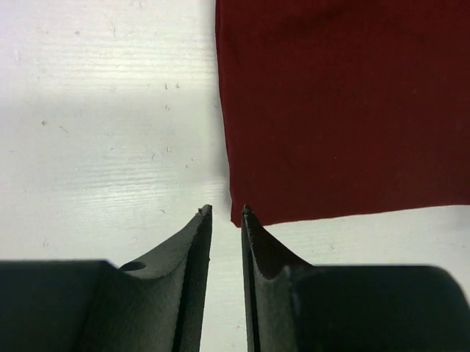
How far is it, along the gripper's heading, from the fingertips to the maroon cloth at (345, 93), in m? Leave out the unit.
0.098
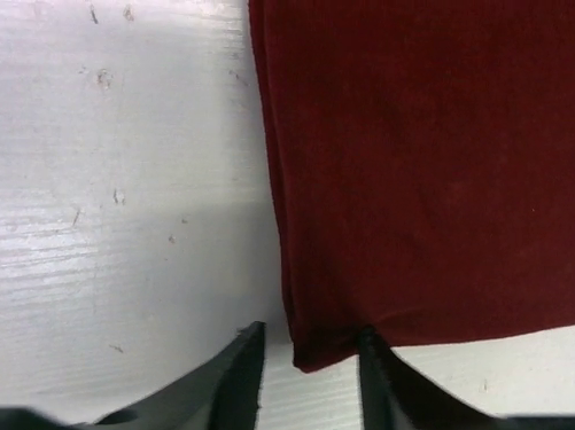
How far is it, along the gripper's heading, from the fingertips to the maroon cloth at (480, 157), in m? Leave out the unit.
0.037
